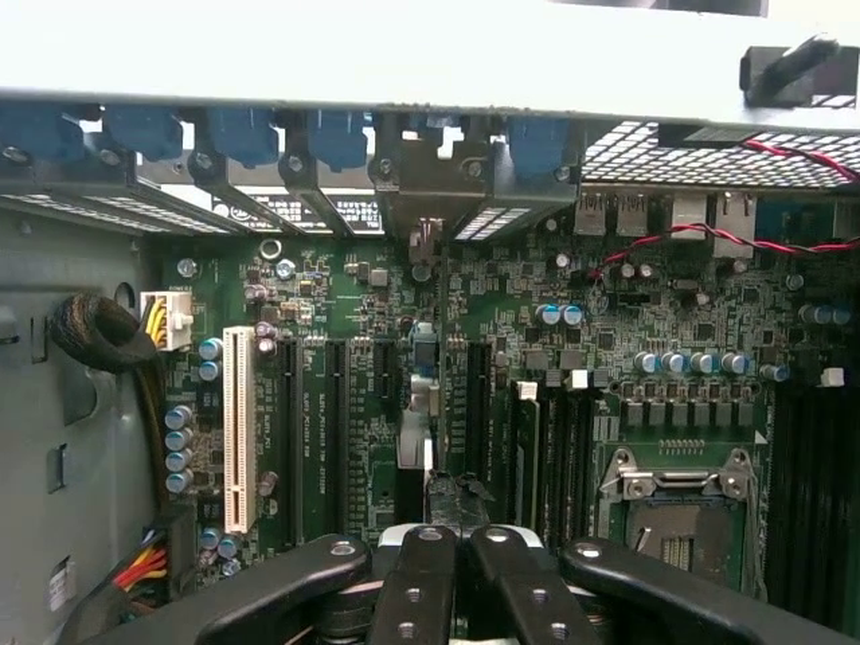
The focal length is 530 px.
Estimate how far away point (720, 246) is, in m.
0.21
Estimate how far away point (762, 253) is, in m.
0.24
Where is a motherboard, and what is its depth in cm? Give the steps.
Position in the image: (601, 393)
Opposite edges: (168, 386), (774, 399)
Span in the image = √((774 - 168)² + (399 - 386)²) = 606 px
Physical span ≈ 27.3 cm
Distance = focal length · physical span / span in the image = 530 · 27.3 / 606 = 23.9 cm
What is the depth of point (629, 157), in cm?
16.2
